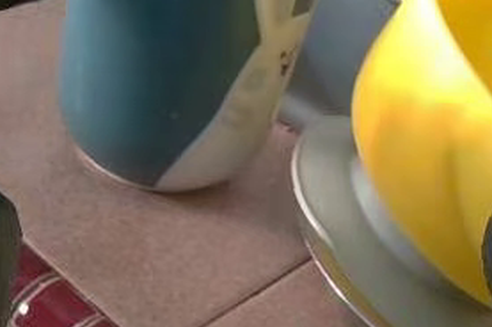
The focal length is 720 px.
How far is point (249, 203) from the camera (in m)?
0.253
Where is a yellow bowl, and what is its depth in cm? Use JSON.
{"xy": [485, 100], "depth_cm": 15.4}
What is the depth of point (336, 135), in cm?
22.1
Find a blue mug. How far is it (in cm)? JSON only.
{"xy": [190, 2], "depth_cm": 19.8}
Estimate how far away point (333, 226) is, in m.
0.198
